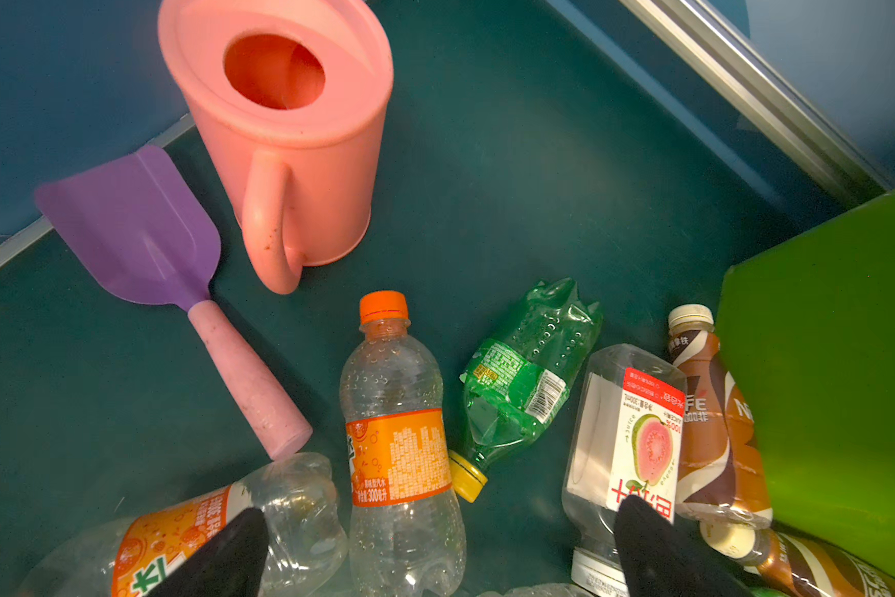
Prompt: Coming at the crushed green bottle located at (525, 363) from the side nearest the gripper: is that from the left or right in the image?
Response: left

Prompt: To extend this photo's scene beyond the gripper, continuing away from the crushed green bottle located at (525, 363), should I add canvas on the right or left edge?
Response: left

